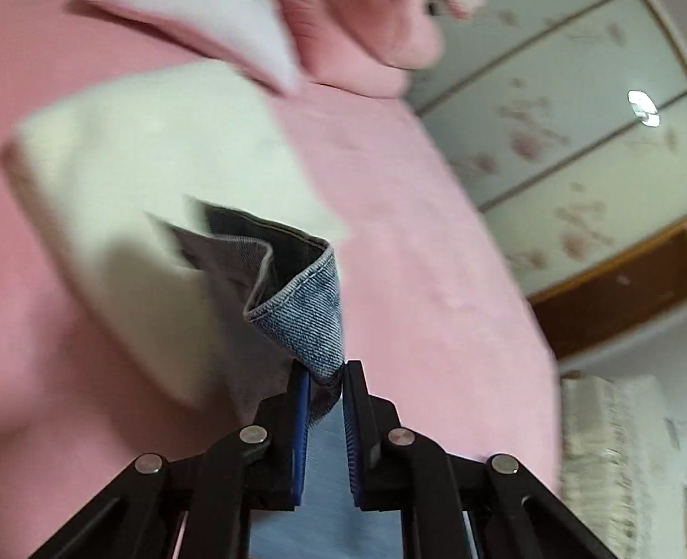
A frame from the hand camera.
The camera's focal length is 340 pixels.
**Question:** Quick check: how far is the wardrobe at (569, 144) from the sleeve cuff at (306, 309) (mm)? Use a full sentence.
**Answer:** A string stretched from the wardrobe at (569, 144) to the sleeve cuff at (306, 309) would measure 2092 mm.

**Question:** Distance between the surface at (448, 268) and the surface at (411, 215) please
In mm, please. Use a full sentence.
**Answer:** The distance separating the surface at (448, 268) and the surface at (411, 215) is roughly 151 mm.

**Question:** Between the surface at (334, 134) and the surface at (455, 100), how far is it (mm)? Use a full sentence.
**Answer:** The straight-line distance between the surface at (455, 100) and the surface at (334, 134) is 1484 mm.

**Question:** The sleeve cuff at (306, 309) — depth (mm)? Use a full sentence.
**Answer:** The camera is separated from the sleeve cuff at (306, 309) by 96 mm.

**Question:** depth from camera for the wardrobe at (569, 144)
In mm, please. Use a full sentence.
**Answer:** Along the camera's viewing axis, the wardrobe at (569, 144) is 1525 mm out.

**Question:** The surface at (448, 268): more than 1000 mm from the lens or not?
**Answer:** No.

